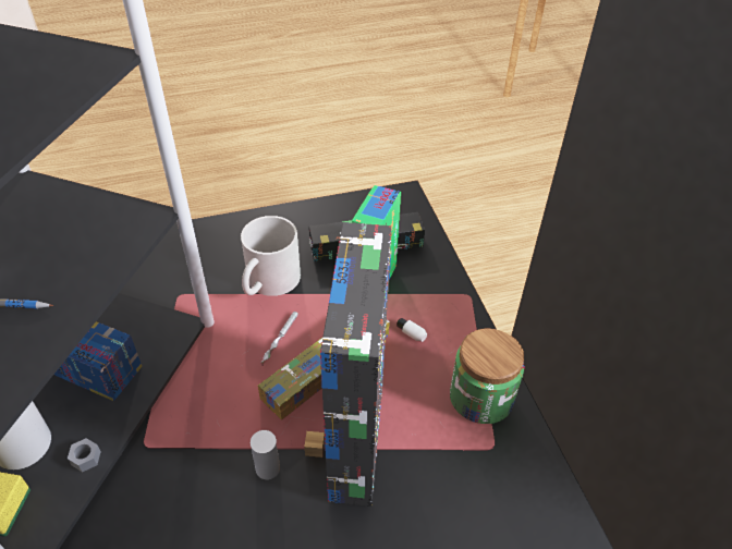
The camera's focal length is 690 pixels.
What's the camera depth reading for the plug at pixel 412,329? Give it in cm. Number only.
98.5

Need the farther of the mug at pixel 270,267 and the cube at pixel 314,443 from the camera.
mug

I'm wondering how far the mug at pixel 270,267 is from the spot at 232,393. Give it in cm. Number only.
19.2

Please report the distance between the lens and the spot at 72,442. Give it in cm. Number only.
86.2

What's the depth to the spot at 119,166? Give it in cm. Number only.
239.0

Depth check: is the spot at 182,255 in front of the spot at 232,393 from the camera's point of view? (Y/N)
N

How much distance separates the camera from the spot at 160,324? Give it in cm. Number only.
99.8

